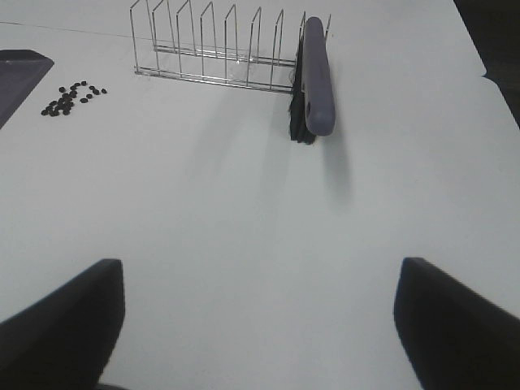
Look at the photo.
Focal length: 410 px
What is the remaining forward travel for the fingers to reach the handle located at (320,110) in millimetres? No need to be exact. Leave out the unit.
280
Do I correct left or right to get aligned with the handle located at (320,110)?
right
